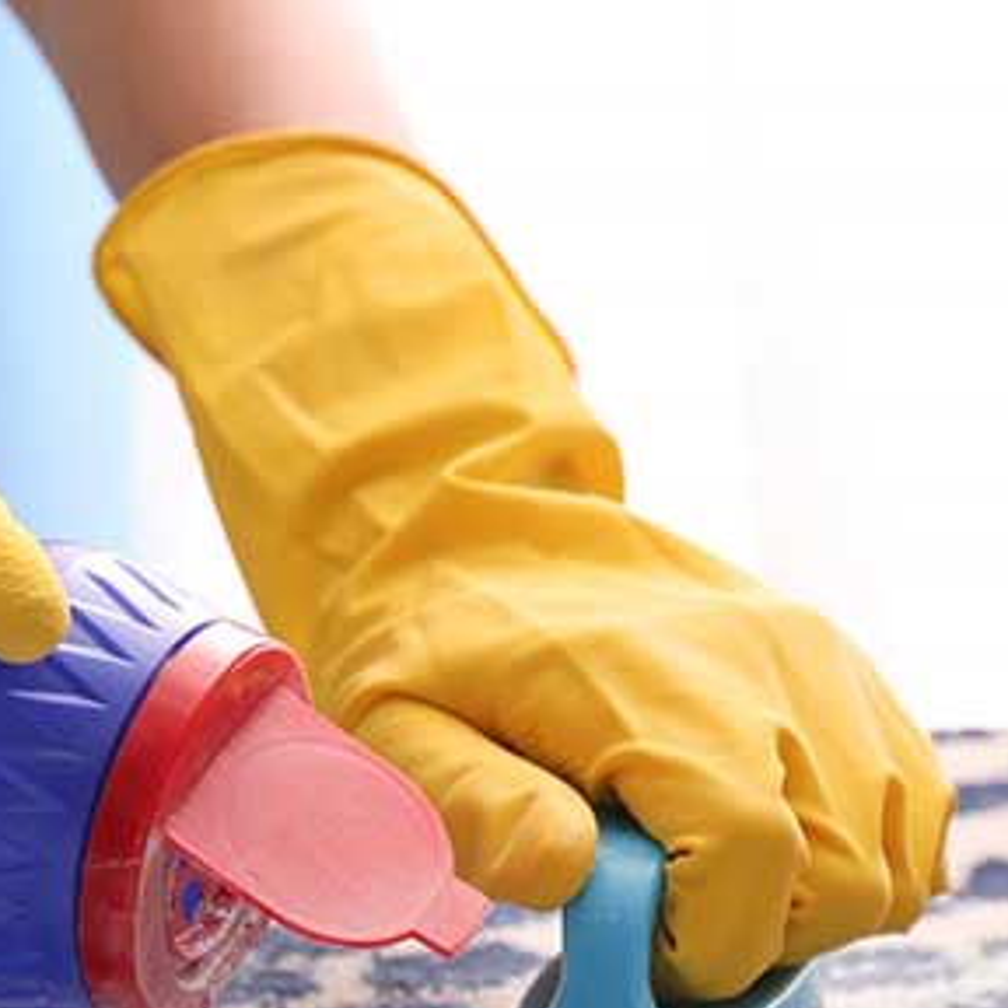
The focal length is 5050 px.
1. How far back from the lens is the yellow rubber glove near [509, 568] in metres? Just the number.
0.942
